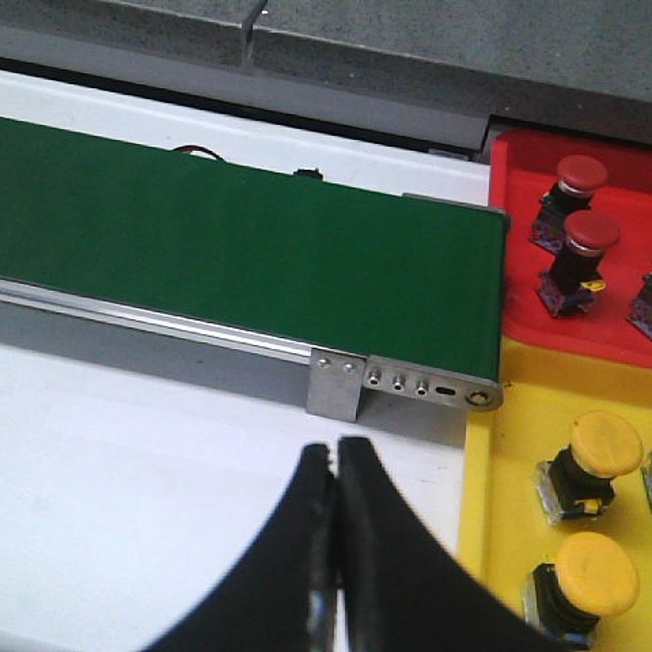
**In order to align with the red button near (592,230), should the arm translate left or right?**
Right

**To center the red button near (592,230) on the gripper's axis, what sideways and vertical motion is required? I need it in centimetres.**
Right: 17.5 cm, down: 3.9 cm

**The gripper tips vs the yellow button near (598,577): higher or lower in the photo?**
Higher

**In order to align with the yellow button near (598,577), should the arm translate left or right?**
Right

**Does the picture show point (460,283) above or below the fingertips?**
Above

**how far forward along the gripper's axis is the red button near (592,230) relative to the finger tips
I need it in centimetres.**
35.5 cm

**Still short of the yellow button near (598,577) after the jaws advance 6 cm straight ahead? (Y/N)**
Y

